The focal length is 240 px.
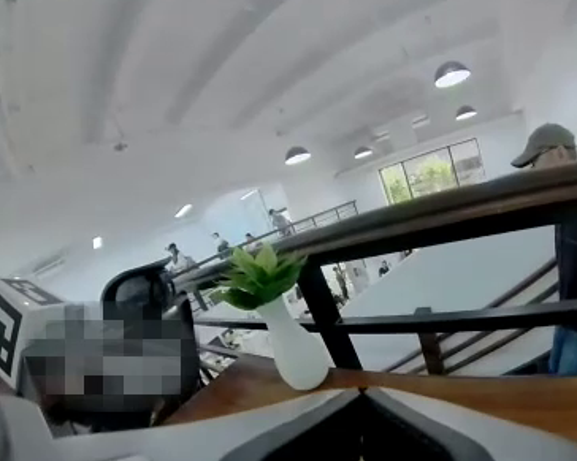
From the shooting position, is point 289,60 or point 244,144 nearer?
point 289,60

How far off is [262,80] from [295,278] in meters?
4.795

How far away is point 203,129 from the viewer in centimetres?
521.1

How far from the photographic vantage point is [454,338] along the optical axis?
1.666m

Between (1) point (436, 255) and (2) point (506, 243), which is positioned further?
(1) point (436, 255)

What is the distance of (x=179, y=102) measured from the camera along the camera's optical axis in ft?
13.755

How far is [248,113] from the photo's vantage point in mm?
5133

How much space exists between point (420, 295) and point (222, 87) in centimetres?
457.9

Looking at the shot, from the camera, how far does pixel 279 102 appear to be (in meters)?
5.043

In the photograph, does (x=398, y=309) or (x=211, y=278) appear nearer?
(x=211, y=278)

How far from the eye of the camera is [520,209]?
225 mm

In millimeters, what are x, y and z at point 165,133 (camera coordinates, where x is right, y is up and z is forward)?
(-2551, 1971, 4899)

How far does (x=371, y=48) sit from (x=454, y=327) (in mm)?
5068

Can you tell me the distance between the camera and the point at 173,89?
12.649ft

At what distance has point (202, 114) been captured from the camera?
4731mm

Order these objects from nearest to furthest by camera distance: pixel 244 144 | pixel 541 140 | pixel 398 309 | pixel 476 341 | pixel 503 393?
pixel 503 393
pixel 541 140
pixel 476 341
pixel 398 309
pixel 244 144

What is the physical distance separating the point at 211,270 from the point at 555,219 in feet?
3.048

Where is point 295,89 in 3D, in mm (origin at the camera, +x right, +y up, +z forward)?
(18, 2849, 4732)

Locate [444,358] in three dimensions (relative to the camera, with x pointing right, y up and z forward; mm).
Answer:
(1422, -1210, 1719)

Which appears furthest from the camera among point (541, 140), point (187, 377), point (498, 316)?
point (187, 377)

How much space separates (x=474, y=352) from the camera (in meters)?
1.508

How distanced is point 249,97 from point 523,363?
5.769m

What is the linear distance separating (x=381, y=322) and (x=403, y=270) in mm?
1773
